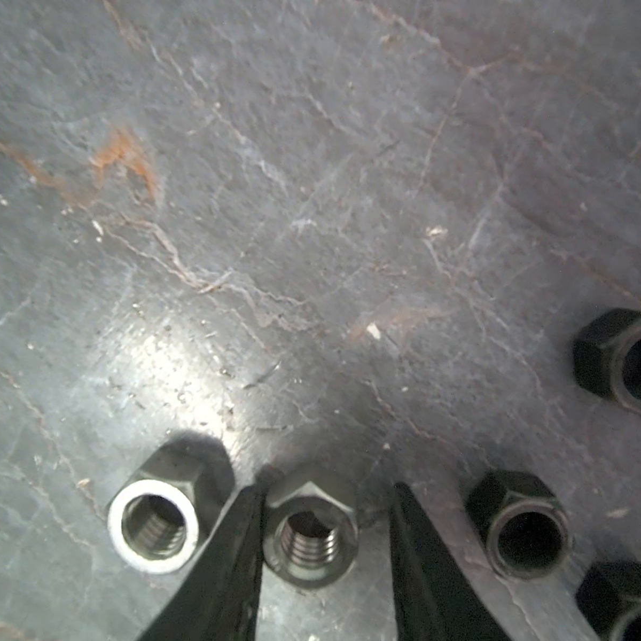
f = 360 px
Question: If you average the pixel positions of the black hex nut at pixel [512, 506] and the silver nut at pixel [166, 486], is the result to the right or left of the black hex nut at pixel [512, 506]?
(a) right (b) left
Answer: (b) left

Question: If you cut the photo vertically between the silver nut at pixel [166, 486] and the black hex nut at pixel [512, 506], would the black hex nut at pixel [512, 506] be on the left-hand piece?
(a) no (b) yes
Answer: (a) no

